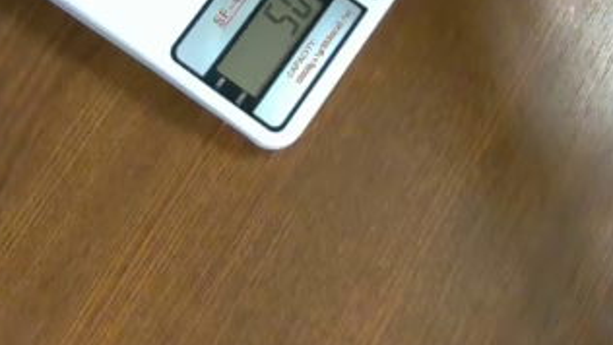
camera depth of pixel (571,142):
29 cm
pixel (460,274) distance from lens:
27 cm
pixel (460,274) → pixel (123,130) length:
16 cm
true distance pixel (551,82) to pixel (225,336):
18 cm
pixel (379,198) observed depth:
28 cm
